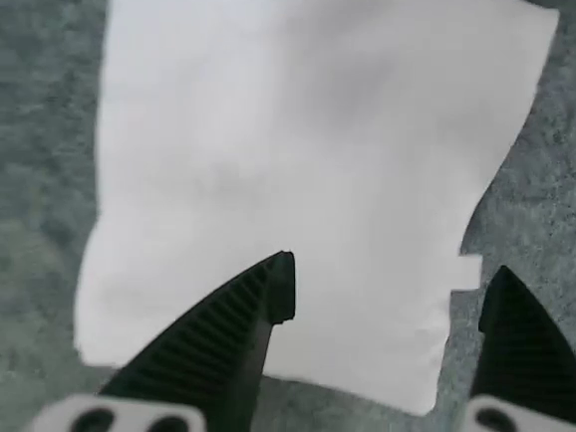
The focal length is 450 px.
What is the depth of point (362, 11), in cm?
16.1
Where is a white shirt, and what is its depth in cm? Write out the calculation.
Position in the image: (299, 152)
Edges: (95, 142), (479, 200)
Apparent size = sqrt((479 - 95)**2 + (200 - 142)**2) = 388 px
Actual size ~ 15.3 cm
Depth = focal length * actual size / apparent size = 450 * 15.3 / 388 = 17.7 cm
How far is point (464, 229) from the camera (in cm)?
18.8
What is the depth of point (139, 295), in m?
0.195
